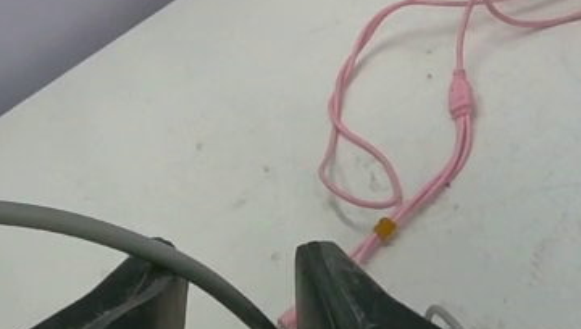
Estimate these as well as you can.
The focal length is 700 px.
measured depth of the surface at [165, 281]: 12.0 cm.
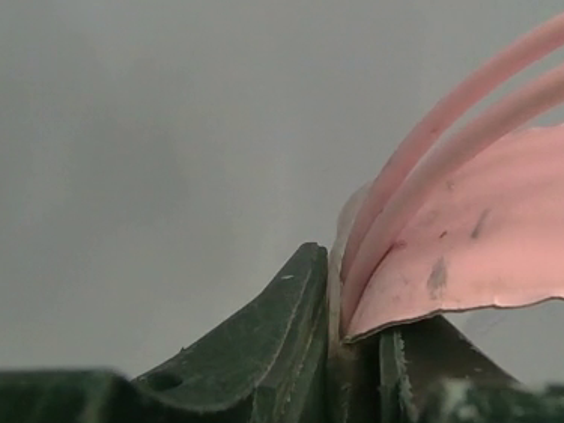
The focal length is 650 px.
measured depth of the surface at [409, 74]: 41.8 cm.
